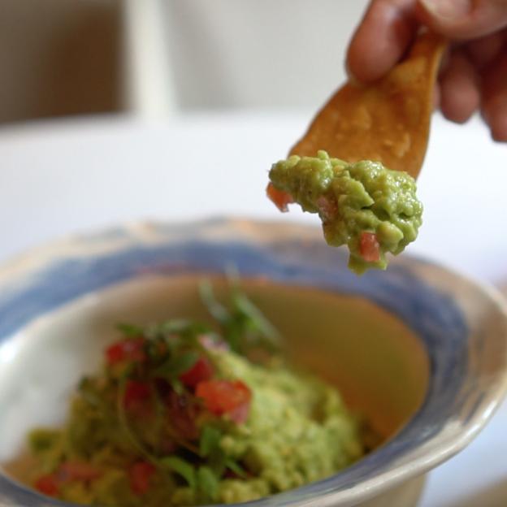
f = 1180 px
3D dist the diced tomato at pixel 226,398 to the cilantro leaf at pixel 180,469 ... 24 mm
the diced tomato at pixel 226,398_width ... 10 mm
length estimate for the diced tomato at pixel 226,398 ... 16 mm
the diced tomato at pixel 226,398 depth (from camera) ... 334 mm
